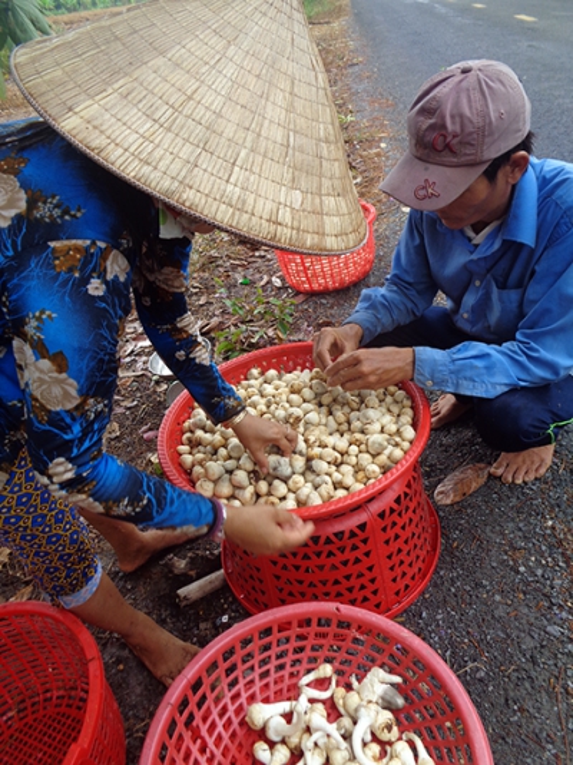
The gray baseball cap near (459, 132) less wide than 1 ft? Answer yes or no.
Yes.
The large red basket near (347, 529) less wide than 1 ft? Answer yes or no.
No.
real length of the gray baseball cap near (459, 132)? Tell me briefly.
Somewhere around 0.9 ft.
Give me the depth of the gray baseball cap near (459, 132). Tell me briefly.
Close to 4.2 ft.
